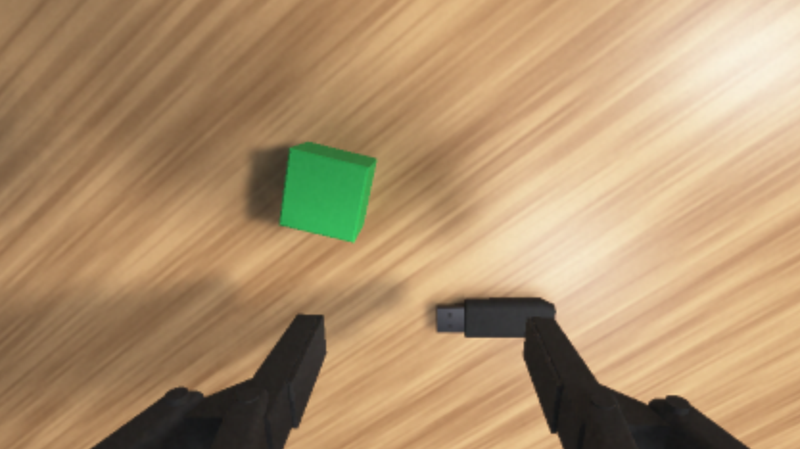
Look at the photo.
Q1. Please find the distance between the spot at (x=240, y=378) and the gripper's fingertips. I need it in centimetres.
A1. Around 11.9 centimetres, I'd say.

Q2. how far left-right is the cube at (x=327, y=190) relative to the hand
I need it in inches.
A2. Best guess: 1.3 inches left.

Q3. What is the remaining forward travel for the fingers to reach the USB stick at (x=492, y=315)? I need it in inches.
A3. About 1.9 inches along the axis.

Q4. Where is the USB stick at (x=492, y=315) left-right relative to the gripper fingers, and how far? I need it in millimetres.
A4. 28 millimetres right, approximately.

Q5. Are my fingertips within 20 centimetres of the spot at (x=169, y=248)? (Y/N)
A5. Y.

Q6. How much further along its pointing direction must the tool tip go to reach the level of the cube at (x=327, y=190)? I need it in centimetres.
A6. Something like 3.2 centimetres.

